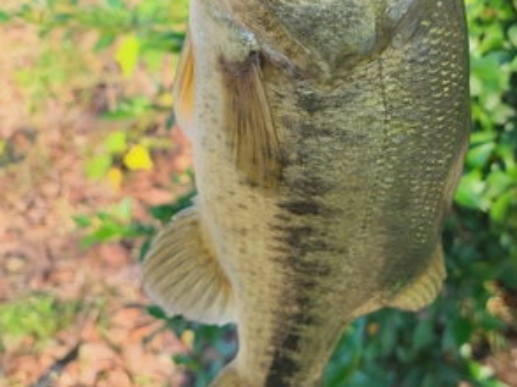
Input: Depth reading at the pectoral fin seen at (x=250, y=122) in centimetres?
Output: Approximately 29.1 cm.
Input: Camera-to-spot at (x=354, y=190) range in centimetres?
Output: Approximately 30.1 cm.
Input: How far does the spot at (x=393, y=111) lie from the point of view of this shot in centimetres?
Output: Approximately 29.2 cm.
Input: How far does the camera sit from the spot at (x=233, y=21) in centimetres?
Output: Approximately 28.6 cm.
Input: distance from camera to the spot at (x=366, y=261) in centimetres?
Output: Approximately 32.0 cm.
